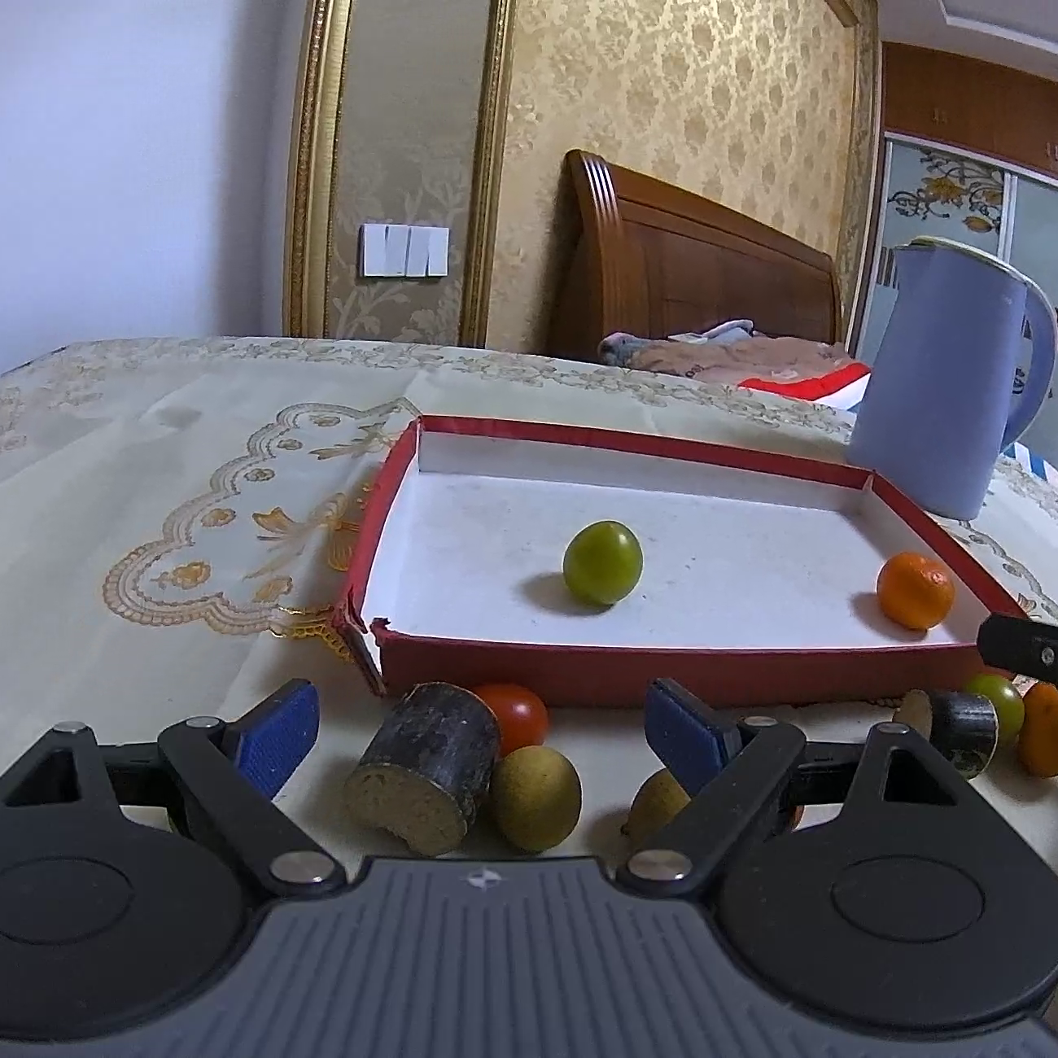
### An arm moving in from the image's left side grabs the first object it reaches horizontally. Which is it, the orange @ (914, 591) or the brown-green fruit @ (538, 798)?
the brown-green fruit

### If the photo were read like a map with north at the top, which of the brown-green fruit @ (538, 798) or the orange @ (914, 591) would be further north?
the orange

### If the items were listed from top to bottom as they appear in the image, would the brown-green fruit @ (538, 798) come after the green fruit @ (603, 564)?
yes

### A pointer held at the orange @ (914, 591) should indicate the green fruit @ (603, 564). Which way in the image does it aim horizontally, right or left?
left

### If a lamp at the camera lit two equally pale objects, which would get less light, the orange @ (914, 591) or the brown-green fruit @ (538, 798)?
the orange

### Suppose a depth sensor's output is colored so far things are bright and near things are dark. Which of the brown-green fruit @ (538, 798) or the green fruit @ (603, 564) shows up brighter?
the green fruit

